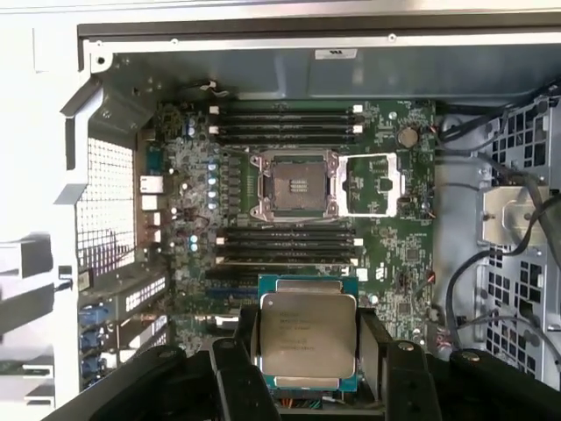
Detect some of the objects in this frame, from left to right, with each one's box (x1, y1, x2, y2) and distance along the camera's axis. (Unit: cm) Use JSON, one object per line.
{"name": "green motherboard", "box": [150, 100, 436, 351], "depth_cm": 37.0}
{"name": "black cable", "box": [178, 79, 230, 97], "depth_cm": 32.3}
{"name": "black cable", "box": [436, 101, 496, 116], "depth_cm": 37.5}
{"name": "black cable", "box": [437, 111, 508, 153], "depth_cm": 34.9}
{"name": "black cable", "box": [440, 76, 561, 143], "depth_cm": 37.3}
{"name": "black cable", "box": [447, 151, 561, 270], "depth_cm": 30.1}

